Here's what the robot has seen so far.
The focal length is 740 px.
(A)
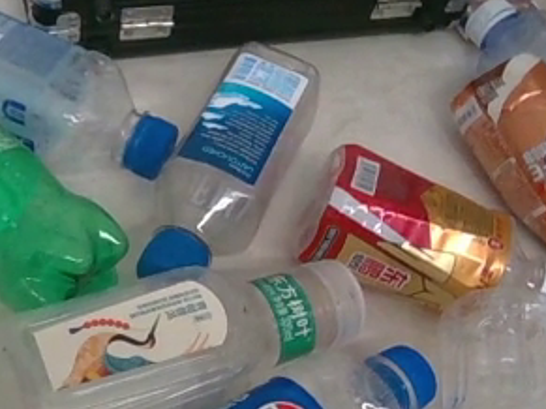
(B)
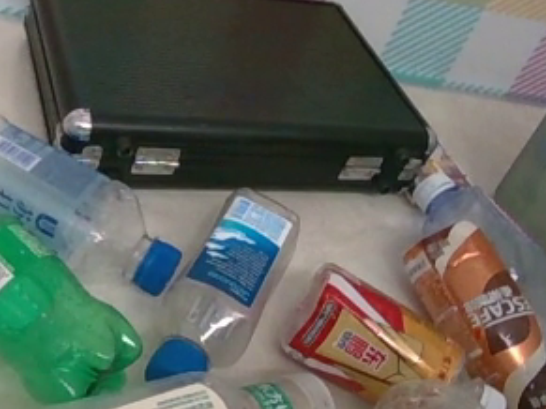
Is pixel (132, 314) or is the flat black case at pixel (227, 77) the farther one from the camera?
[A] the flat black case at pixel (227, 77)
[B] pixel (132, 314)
A

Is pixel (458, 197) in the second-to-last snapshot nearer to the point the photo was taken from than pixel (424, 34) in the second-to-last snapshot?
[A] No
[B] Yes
B

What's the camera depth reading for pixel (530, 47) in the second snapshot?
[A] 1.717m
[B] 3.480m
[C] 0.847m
C

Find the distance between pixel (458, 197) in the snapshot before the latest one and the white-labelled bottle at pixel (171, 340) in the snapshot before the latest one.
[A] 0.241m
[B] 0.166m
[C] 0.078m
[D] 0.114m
B

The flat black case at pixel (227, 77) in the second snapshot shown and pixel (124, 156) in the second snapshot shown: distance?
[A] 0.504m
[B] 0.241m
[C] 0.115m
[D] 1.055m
C

